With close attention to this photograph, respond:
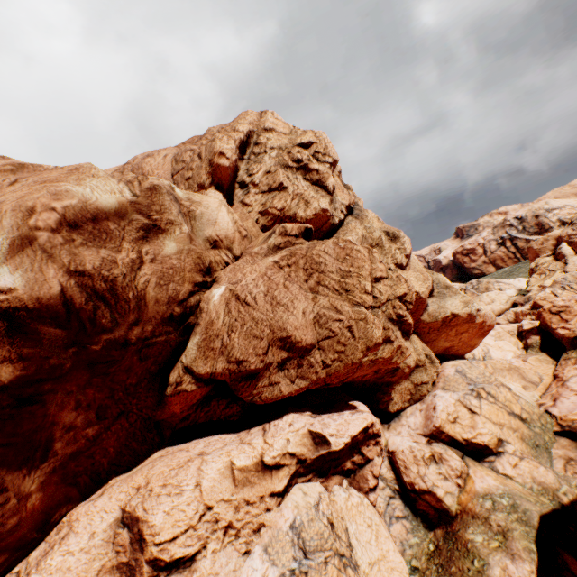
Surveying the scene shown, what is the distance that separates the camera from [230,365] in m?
13.9

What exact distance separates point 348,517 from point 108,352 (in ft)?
46.6

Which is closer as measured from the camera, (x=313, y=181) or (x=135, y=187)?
(x=135, y=187)

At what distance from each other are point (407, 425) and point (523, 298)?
26.4m

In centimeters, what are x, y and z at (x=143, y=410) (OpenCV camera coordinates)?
(-732, 618, 1459)

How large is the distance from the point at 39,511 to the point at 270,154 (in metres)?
22.8

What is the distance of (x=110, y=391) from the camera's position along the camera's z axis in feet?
39.3

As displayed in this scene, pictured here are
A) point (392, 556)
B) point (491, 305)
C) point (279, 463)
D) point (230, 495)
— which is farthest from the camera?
point (491, 305)

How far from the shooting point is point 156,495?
37.2ft

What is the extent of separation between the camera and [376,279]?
17156mm

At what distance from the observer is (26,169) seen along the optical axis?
1080 centimetres

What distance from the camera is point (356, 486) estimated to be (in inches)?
657

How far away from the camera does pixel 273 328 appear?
46.6 ft

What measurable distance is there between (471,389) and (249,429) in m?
14.4

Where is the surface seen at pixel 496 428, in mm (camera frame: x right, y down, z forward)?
(12279, 8284, 17047)

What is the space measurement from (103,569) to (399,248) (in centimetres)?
2170

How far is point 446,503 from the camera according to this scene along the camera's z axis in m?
15.4

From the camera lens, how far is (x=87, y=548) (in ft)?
33.9

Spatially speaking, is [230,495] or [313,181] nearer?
[230,495]

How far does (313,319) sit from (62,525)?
13.1 meters

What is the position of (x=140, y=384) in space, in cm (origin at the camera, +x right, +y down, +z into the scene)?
(-686, 444, 1334)

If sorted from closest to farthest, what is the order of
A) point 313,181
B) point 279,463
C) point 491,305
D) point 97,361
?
1. point 97,361
2. point 279,463
3. point 313,181
4. point 491,305

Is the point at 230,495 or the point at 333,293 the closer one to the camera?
the point at 230,495
